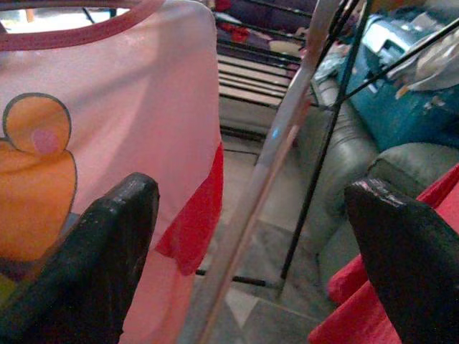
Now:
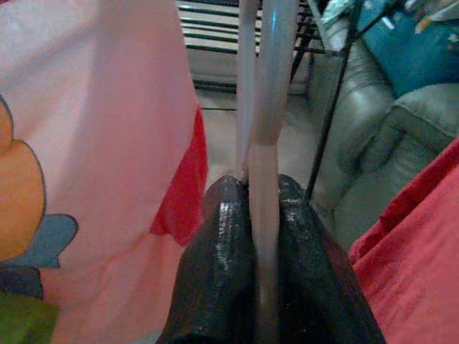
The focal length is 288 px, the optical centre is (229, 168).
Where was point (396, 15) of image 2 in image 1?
[379, 82]
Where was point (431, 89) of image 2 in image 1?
[411, 146]
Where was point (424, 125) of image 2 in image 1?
[405, 176]
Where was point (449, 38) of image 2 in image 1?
[424, 105]
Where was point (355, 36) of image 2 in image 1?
[346, 95]
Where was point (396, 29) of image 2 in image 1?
[379, 94]
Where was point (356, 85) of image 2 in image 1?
[344, 137]
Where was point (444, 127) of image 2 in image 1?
[422, 179]
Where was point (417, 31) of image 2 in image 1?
[396, 97]
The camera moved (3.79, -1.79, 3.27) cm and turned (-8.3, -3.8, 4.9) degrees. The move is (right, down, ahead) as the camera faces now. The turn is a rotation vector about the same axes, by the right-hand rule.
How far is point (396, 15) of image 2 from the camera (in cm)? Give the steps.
In image 1: (379, 82)
Lens distortion: small
Without the rotation = (379, 82) rotated by (8.3, 3.8, -4.9) degrees = (404, 15)
Disparity in x = 404 - 396 = 8 px, too small to triangulate
Estimated depth ≈ 68.8 cm
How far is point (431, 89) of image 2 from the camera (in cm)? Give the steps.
In image 1: (411, 146)
Lens distortion: small
Without the rotation = (411, 146) rotated by (8.3, 3.8, -4.9) degrees = (440, 84)
Disparity in x = 440 - 431 = 9 px, too small to triangulate
Estimated depth ≈ 53.0 cm
